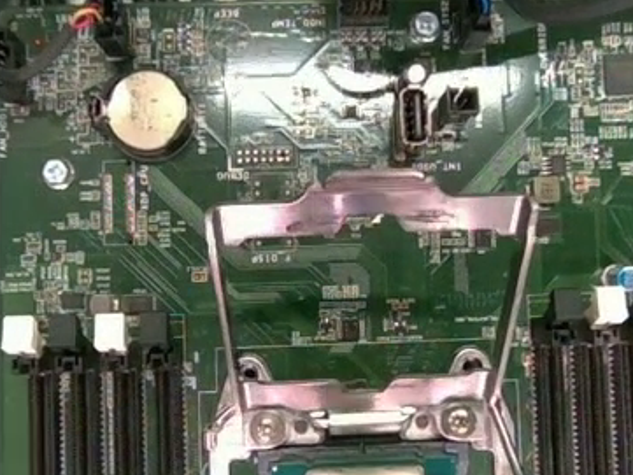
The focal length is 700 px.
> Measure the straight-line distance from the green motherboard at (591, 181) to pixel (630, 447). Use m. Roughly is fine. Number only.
0.07
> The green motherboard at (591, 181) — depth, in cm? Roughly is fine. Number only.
18
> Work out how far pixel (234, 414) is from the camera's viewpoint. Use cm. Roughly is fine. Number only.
17
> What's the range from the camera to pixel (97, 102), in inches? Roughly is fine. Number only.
7
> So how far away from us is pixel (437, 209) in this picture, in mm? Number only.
127
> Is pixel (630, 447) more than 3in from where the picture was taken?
Yes
